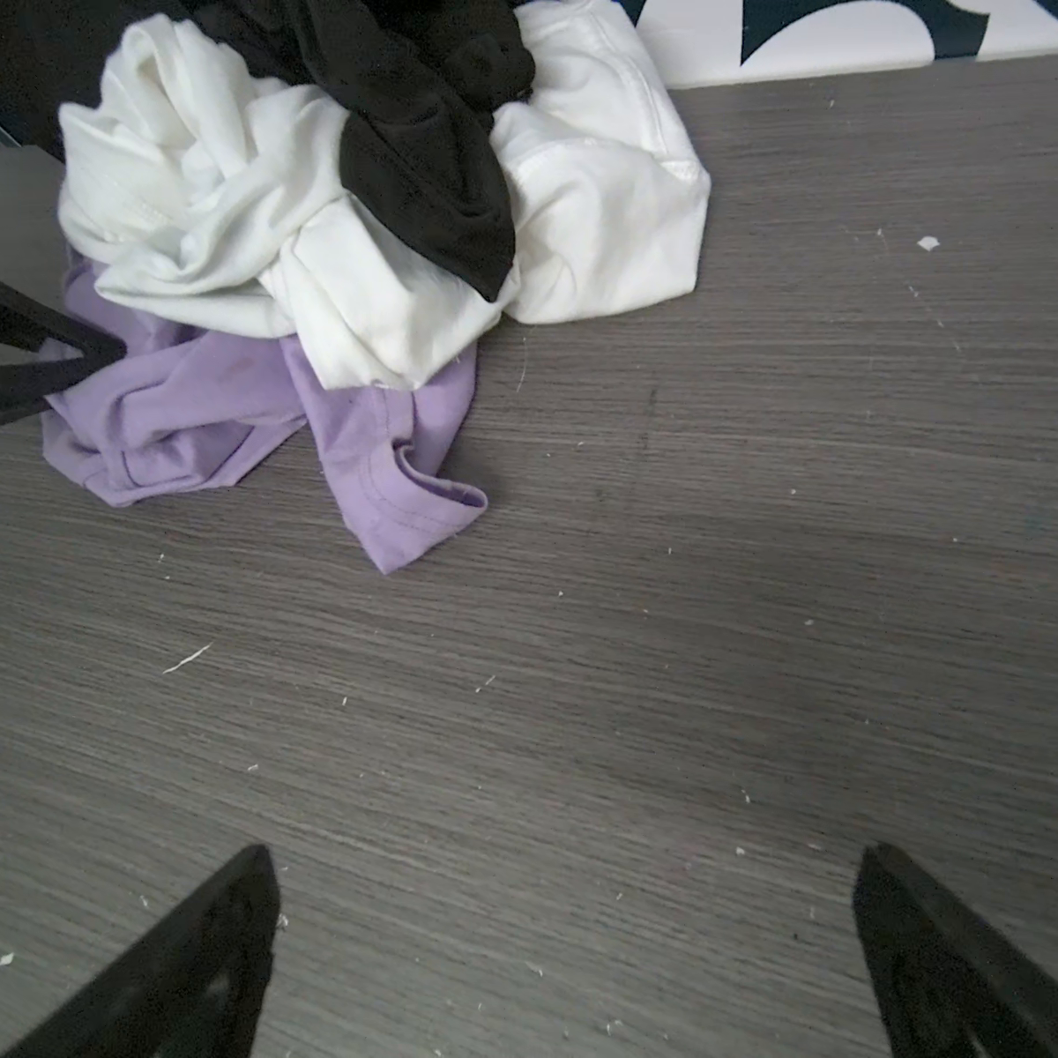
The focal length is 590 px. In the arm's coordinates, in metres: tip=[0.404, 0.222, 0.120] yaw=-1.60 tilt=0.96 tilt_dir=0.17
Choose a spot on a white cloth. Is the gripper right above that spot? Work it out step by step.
White cloth: pixel (201, 200)
Where the gripper would land: (660, 862)
Offset right in the image ~ -0.153 m
Offset up in the image ~ 0.220 m
Image right, in the arm's axes = (cos(yaw), sin(yaw)) = (cos(-1.60), sin(-1.60)) = (-0.029, -1.000)
Image up, in the arm's axes = (-sin(yaw), cos(yaw)) = (1.000, -0.029)
Move = offset right * image right + offset up * image up = -0.153 * (-0.029, -1.000) + 0.220 * (1.000, -0.029) = (0.224, 0.147) m
New position = tip + move = (0.404, 0.222) + (0.224, 0.147) = (0.628, 0.369) m
Length of the move = sqrt(0.224**2 + 0.147**2) = 0.268 m
Lined up (within 0.02 m)? 0.268 >= 0.02, so no
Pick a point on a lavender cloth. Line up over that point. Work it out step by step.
Lavender cloth: pixel (201, 402)
Where the gripper would land: (660, 862)
Offset right in the image ~ -0.189 m
Offset up in the image ~ 0.173 m
Image right, in the arm's axes = (cos(yaw), sin(yaw)) = (cos(-1.60), sin(-1.60)) = (-0.029, -1.000)
Image up, in the arm's axes = (-sin(yaw), cos(yaw)) = (1.000, -0.029)
Move = offset right * image right + offset up * image up = -0.189 * (-0.029, -1.000) + 0.173 * (1.000, -0.029) = (0.178, 0.184) m
New position = tip + move = (0.404, 0.222) + (0.178, 0.184) = (0.582, 0.406) m
Length of the move = sqrt(0.178**2 + 0.184**2) = 0.256 m
Lined up before the move (within 0.02 m)? 0.256 >= 0.02, so no
